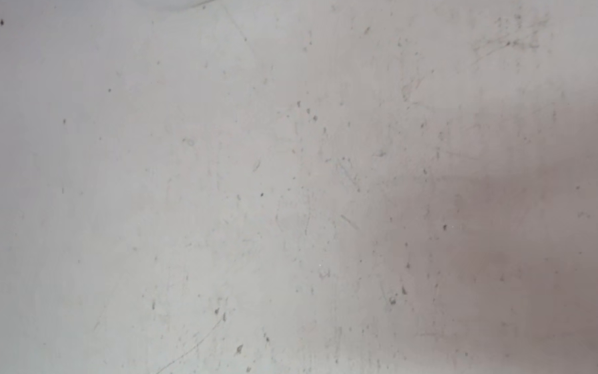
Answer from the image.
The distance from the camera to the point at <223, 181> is 233 mm.
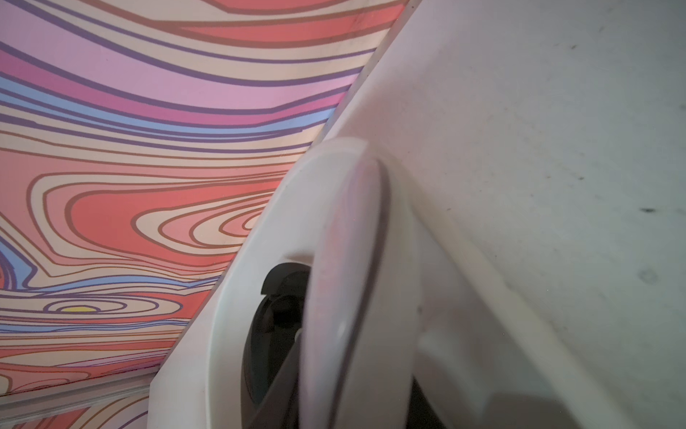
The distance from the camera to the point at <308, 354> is 78 mm.
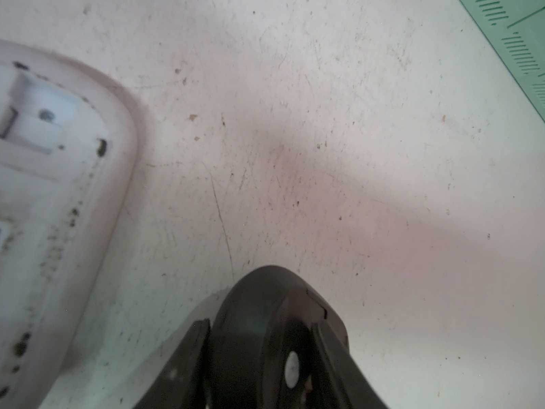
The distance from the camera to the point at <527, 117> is 318 mm.
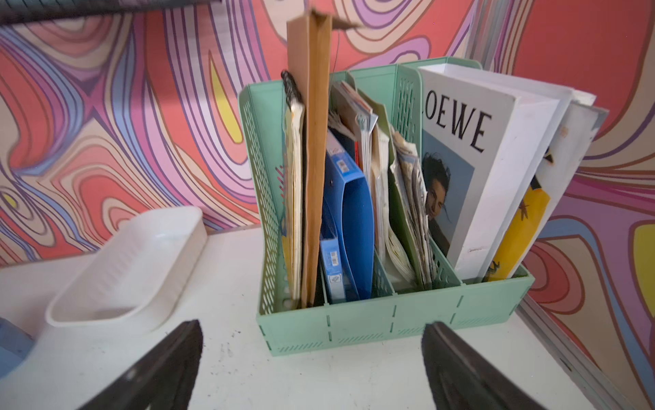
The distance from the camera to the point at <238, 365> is 311 mm.
